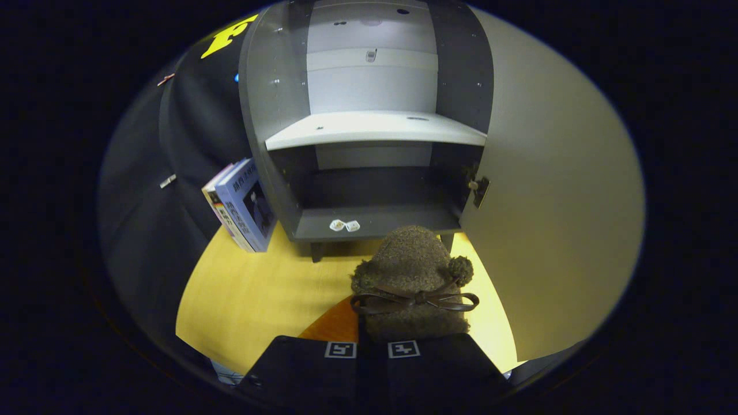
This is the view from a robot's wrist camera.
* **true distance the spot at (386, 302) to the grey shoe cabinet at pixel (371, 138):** 0.222 m
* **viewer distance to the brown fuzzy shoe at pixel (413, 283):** 0.109 m
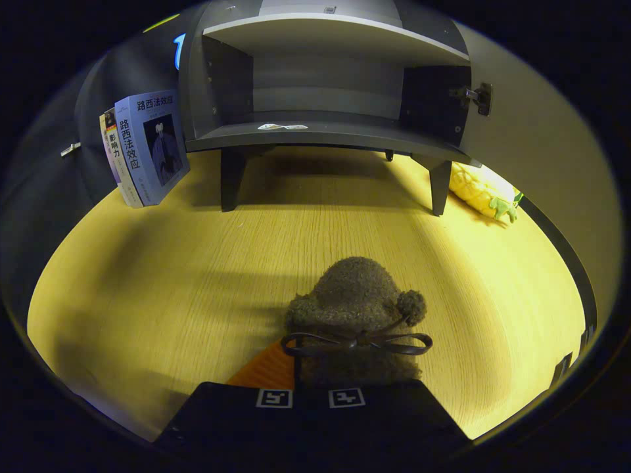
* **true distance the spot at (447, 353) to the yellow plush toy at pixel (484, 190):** 0.330 m
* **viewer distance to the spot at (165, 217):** 0.276 m
